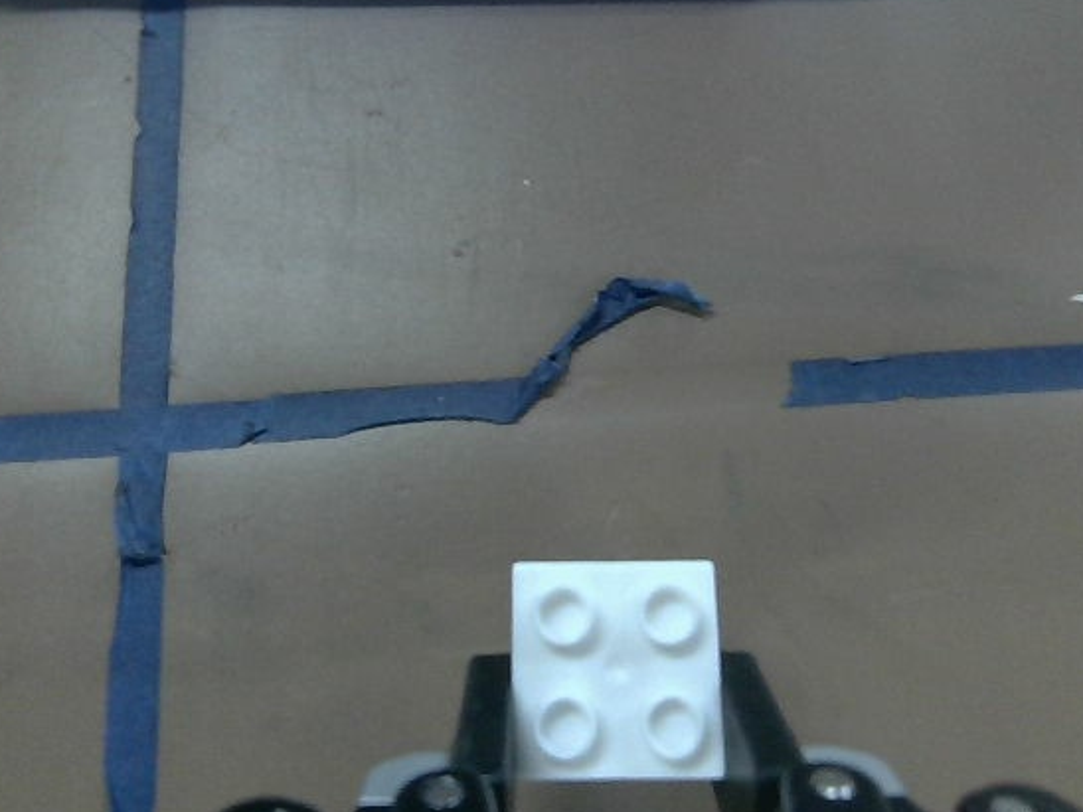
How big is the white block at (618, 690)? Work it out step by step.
True size ~ 3.1 cm
Opposite edges: (618, 562), (618, 779)
Apparent size = 779 - 562 = 217 px
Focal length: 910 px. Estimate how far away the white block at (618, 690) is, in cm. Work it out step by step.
Distance from the camera = focal length * true size / apparent size = 910 * 3.1 / 217 = 13.0 cm
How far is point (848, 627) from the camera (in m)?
0.182
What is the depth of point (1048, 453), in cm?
19.2
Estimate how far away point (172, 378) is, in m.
0.193
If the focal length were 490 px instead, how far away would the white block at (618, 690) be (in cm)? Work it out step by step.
Distance from the camera = focal length * true size / apparent size = 490 * 3.1 / 217 = 7.0 cm
